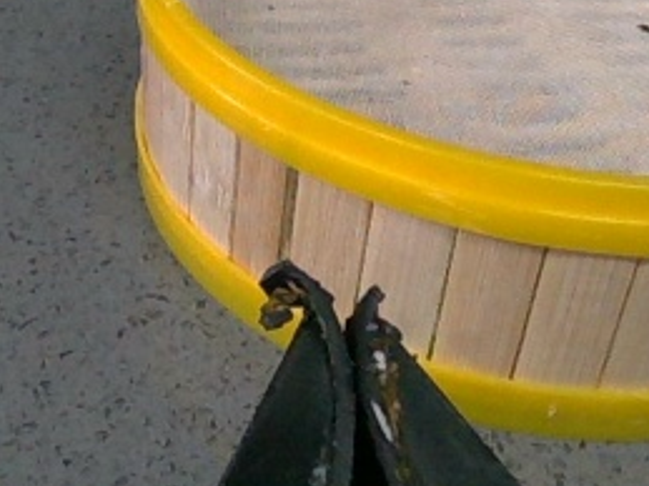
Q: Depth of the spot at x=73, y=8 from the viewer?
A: Its depth is about 36.4 cm.
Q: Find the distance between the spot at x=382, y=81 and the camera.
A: That's 28.7 cm.
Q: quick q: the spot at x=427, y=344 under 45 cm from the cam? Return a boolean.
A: True
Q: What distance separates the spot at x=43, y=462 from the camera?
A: 20.8 cm from the camera.
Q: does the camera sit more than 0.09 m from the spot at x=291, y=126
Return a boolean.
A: True
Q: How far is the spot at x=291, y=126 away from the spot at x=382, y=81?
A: The distance is about 8.9 cm.
